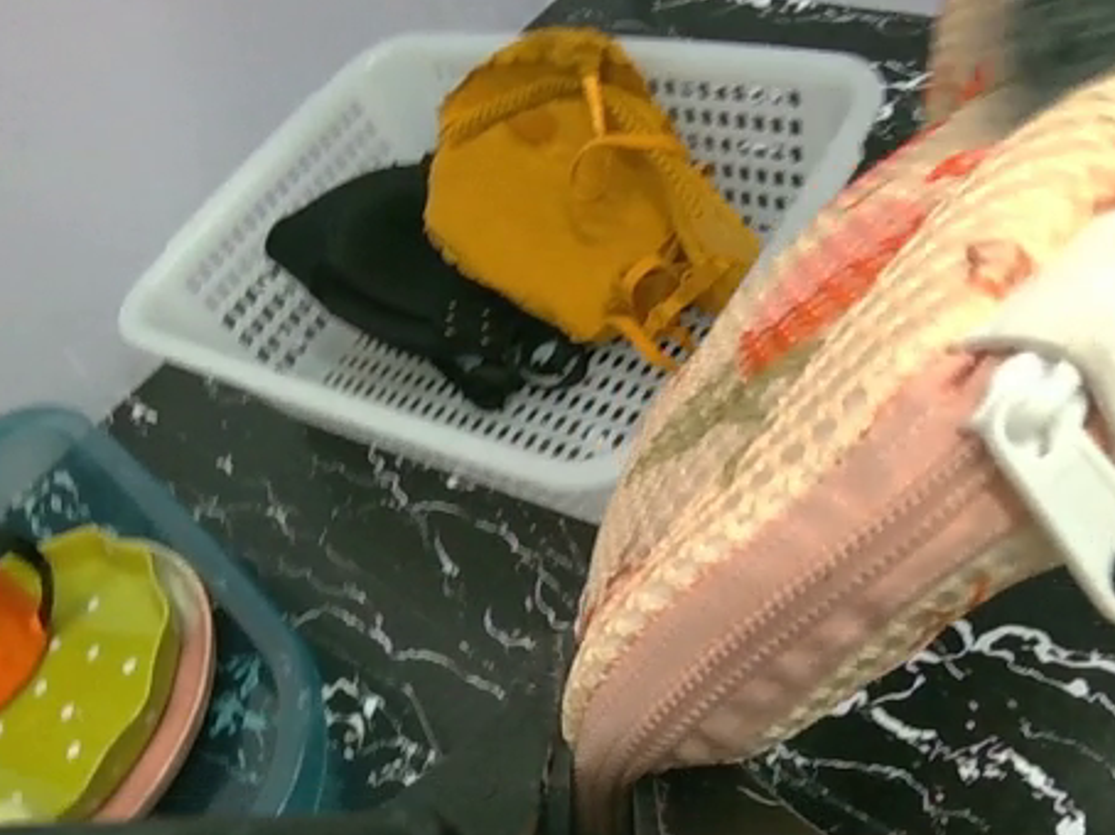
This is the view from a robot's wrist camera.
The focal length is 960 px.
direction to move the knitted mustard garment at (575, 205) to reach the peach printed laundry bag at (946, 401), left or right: right
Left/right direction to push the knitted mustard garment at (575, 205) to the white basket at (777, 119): right.
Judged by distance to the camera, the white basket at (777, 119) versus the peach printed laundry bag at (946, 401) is farther.
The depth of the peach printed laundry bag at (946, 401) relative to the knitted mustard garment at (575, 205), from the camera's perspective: closer.
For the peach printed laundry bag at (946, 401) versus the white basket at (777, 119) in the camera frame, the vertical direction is down.
